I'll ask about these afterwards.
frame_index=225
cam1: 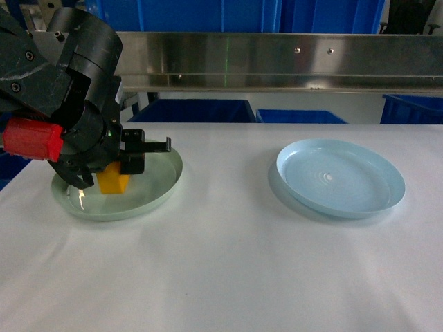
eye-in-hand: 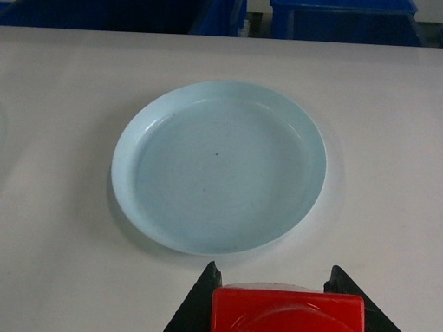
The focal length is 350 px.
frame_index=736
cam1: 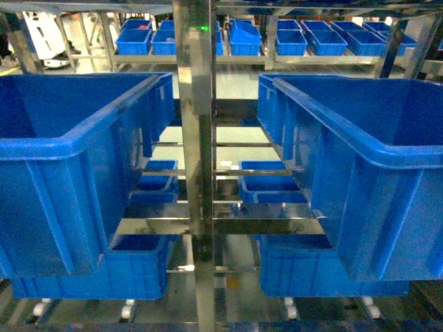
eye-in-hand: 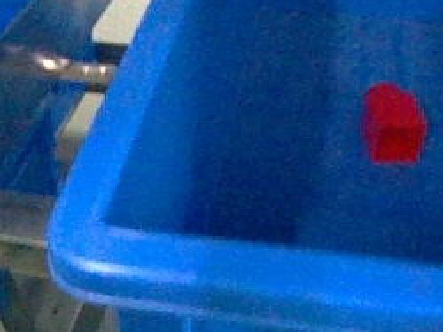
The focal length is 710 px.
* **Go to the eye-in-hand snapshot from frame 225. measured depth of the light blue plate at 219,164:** 31 centimetres
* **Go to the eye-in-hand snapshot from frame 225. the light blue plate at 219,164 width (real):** 18 centimetres
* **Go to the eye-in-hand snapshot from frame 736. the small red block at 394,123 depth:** 46 centimetres
